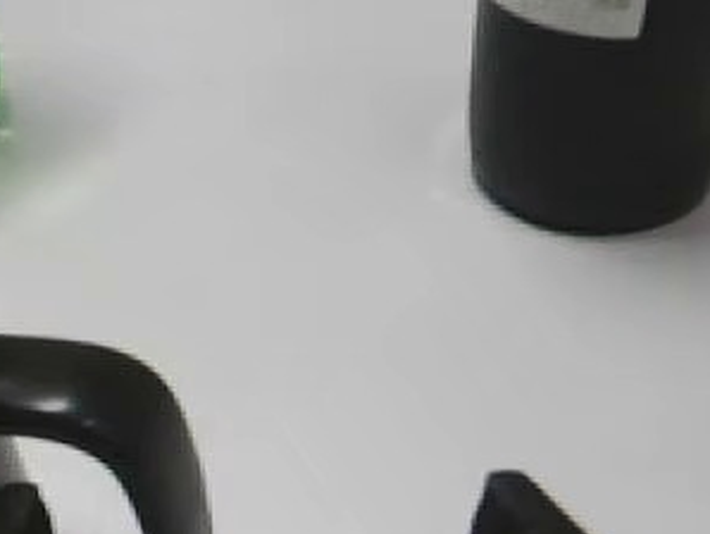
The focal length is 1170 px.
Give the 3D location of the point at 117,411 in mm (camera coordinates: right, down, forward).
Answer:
(-26, 16, 128)

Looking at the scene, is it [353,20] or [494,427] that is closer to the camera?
[494,427]

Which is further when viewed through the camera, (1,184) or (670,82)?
(1,184)

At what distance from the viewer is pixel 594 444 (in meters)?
0.213

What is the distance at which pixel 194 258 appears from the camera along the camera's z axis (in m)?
0.256

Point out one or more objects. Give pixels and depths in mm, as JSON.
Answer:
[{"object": "handle", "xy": [144, 497], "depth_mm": 132}]

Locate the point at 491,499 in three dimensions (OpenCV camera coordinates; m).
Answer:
(0.013, 0.023, 0.113)

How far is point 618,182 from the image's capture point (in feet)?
0.824

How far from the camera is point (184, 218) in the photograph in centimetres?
26.8

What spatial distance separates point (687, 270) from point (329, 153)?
3.48 inches

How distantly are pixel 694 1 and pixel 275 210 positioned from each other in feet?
0.323

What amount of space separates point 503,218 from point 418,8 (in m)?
0.102

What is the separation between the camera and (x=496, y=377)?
226mm

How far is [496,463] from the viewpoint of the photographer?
210 millimetres

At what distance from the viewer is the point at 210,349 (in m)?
0.234

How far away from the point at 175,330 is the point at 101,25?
0.138m

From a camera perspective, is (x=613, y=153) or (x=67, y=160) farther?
(x=67, y=160)

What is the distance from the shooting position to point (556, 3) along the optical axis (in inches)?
9.05
